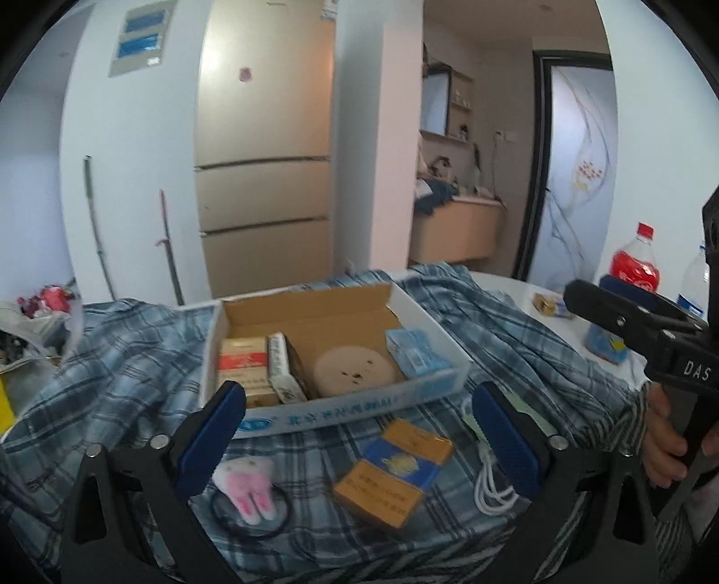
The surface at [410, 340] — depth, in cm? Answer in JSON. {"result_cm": 29.0}
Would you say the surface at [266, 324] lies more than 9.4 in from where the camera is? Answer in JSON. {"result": true}
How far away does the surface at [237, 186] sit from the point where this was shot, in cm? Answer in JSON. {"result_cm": 86.9}
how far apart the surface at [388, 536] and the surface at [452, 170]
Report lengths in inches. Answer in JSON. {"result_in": 86.2}
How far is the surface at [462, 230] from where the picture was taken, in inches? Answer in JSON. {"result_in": 62.1}
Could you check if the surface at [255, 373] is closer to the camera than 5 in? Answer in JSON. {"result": false}
